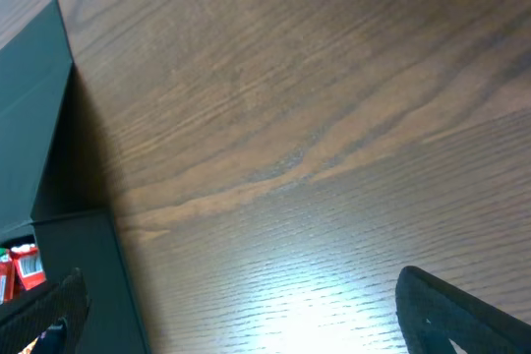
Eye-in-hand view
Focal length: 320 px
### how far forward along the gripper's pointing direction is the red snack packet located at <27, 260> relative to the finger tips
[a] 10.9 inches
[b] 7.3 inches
[b]

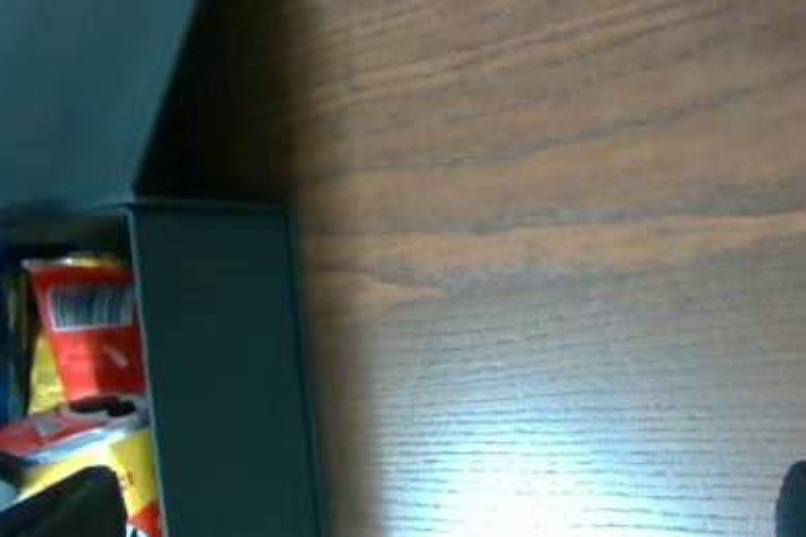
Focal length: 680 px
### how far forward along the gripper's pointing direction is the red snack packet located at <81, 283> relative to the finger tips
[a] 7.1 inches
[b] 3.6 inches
[a]

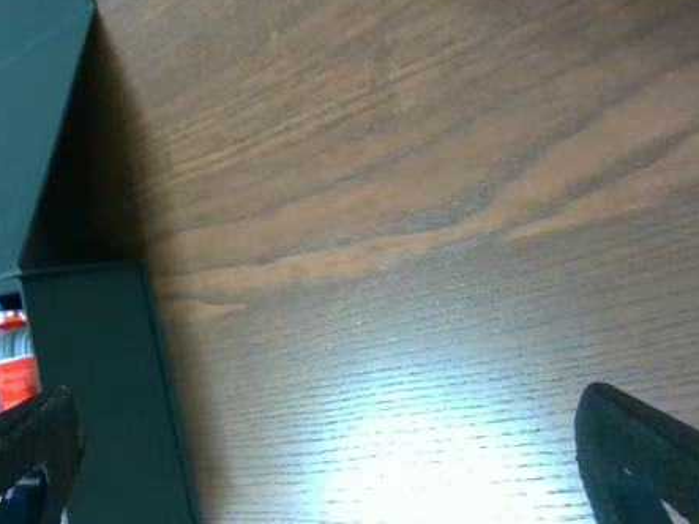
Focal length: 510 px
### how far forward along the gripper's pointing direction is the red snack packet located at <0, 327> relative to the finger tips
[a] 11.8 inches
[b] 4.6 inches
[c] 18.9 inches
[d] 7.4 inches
[d]

